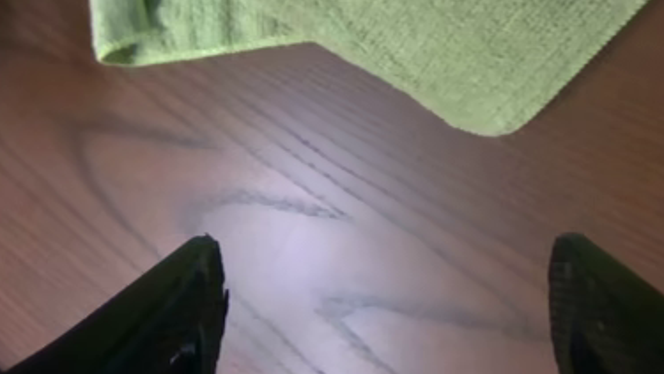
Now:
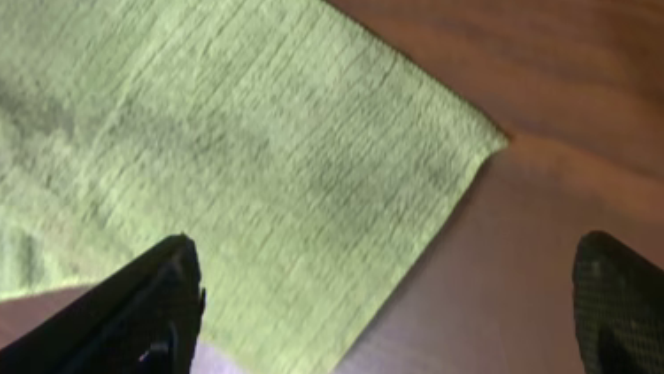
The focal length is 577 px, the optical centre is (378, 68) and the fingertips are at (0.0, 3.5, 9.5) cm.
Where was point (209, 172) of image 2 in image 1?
out of view
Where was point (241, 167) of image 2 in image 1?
out of view
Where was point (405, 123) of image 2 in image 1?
out of view
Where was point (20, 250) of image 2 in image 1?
[220, 12]
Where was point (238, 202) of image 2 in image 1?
out of view
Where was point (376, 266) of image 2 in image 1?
[590, 23]
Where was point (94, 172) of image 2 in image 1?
out of view
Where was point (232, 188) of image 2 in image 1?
out of view
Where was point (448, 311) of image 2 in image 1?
[651, 68]
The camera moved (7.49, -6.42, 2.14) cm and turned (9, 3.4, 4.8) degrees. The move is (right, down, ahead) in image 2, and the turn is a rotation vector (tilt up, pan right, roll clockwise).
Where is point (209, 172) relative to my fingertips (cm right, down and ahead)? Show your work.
In image 1: out of view, so can't triangulate
Estimated depth ≈ 25.2 cm
Right of the camera = (x − centre x) × depth / focal length = (209 − 378) × 25.2 / 577 = -7.4 cm
Down from the camera = (y − centre y) × depth / focal length = (172 − 68) × 25.2 / 577 = 4.5 cm
From the fingertips = (right, down, depth) − fingertips = (-7.4, 4.5, 25.2) − (0.0, 3.5, 9.5) = (-7.4, 1.0, 15.7) cm
Between the fingers? no
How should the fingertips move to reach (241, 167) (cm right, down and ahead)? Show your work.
In image 1: out of view, so can't triangulate
Estimated depth ≈ 25.0 cm
Right of the camera = (x − centre x) × depth / focal length = (241 − 378) × 25.0 / 577 = -5.9 cm
Down from the camera = (y − centre y) × depth / focal length = (167 − 68) × 25.0 / 577 = 4.3 cm
From the fingertips = (right, down, depth) − fingertips = (-5.9, 4.3, 25.0) − (0.0, 3.5, 9.5) = (-5.9, 0.8, 15.5) cm
Between the fingers? no
